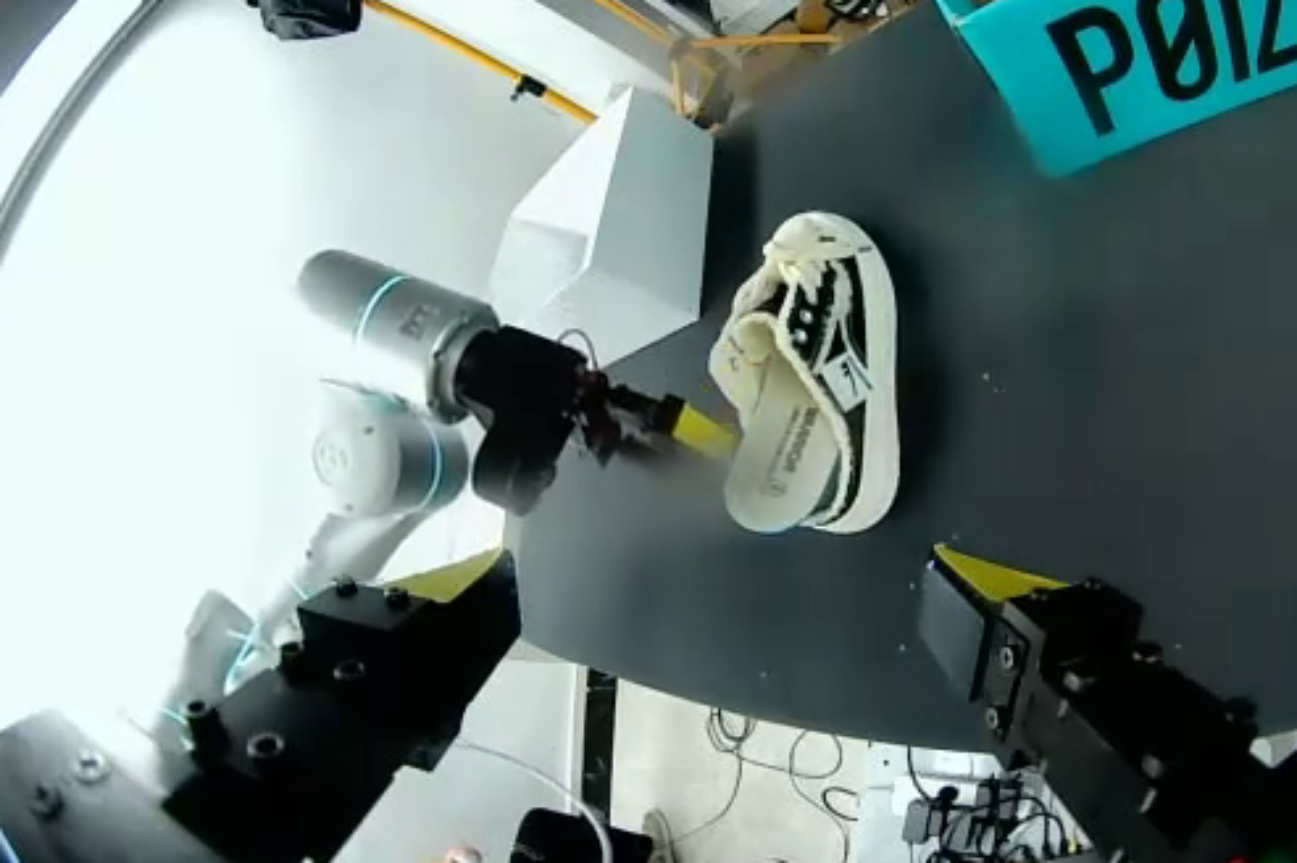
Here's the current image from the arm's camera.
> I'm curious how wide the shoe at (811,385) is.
0.124 m
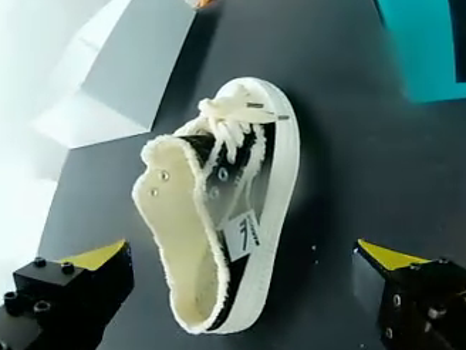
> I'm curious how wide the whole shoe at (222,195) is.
0.132 m
